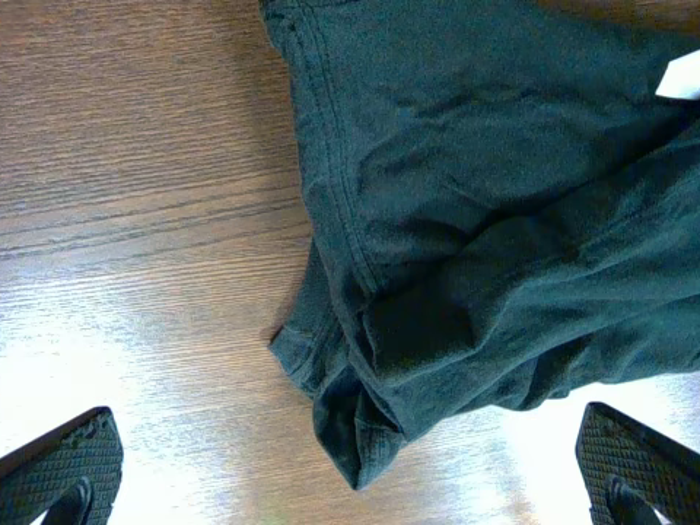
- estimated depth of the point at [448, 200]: 20.1 cm
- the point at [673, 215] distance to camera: 20.1 cm
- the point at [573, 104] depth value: 19.3 cm
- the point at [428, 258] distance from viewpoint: 20.7 cm
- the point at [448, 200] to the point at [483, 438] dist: 18.8 cm
